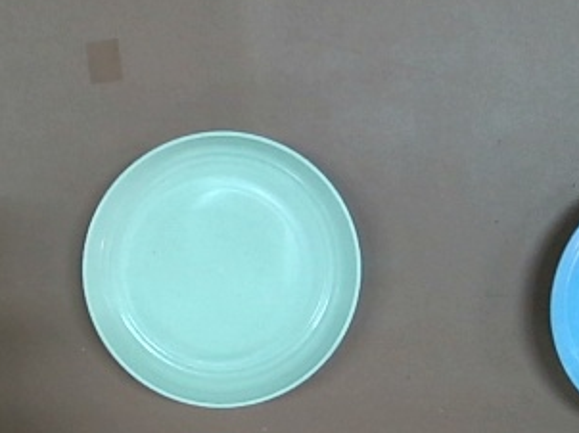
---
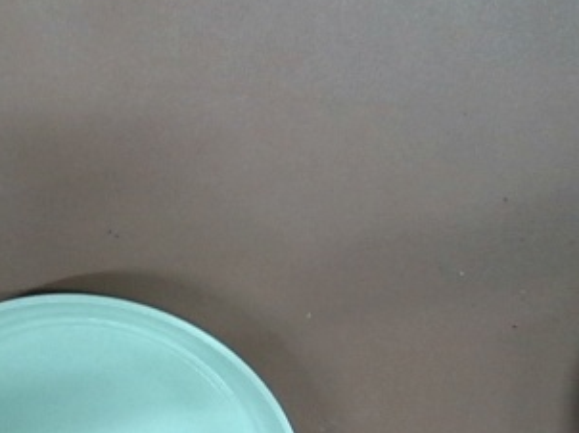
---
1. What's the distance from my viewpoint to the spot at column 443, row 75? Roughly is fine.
Around 31 cm
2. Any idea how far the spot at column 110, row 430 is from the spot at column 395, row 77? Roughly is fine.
Around 19 cm
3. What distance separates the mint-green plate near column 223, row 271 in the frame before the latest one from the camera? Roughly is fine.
Around 55 cm
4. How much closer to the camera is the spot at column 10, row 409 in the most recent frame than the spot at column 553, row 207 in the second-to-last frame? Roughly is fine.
27 cm
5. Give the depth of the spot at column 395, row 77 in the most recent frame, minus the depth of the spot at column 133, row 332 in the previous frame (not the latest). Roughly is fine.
-23 cm
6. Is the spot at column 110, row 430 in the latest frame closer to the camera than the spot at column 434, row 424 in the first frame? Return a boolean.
True
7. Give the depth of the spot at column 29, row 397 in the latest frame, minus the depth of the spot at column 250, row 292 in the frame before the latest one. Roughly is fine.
-25 cm
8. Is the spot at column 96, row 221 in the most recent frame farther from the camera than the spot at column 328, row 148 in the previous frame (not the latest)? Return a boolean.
False
